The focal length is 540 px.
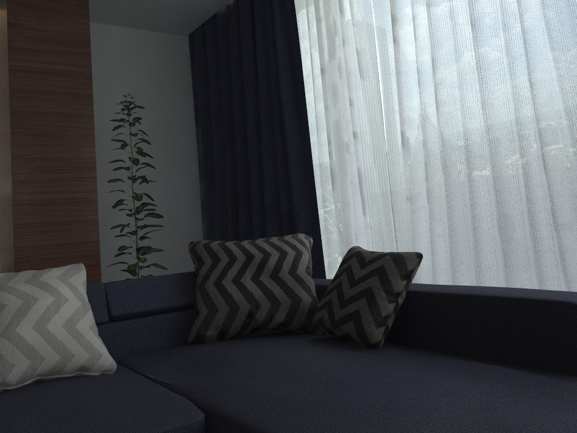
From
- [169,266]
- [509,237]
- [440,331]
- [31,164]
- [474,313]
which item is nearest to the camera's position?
[474,313]

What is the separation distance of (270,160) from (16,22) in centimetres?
178

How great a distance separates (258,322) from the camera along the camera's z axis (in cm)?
230

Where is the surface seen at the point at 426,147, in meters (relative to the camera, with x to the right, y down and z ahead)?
(0.70, -0.35, 2.72)

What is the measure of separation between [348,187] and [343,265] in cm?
112

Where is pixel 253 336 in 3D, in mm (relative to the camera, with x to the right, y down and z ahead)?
(-152, 514, 2366)

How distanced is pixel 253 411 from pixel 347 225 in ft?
6.41

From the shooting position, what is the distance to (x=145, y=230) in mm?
4422

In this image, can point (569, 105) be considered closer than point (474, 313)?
No

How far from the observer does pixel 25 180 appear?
9.75ft

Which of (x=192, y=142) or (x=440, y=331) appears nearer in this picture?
(x=440, y=331)

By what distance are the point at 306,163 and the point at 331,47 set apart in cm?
75

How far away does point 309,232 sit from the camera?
11.4ft

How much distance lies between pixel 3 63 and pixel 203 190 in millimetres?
1916

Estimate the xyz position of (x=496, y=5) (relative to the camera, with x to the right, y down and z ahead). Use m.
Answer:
(0.95, -0.96, 2.39)

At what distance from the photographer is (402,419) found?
1.26 metres

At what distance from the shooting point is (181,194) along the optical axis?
462 centimetres

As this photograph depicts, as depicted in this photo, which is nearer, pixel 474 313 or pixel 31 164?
pixel 474 313

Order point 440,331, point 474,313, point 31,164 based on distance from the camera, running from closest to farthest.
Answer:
point 474,313, point 440,331, point 31,164

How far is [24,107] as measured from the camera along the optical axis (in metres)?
2.98

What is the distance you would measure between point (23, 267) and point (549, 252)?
8.59 feet

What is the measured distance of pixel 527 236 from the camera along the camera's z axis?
2.35m

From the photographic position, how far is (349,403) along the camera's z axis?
1.38 m
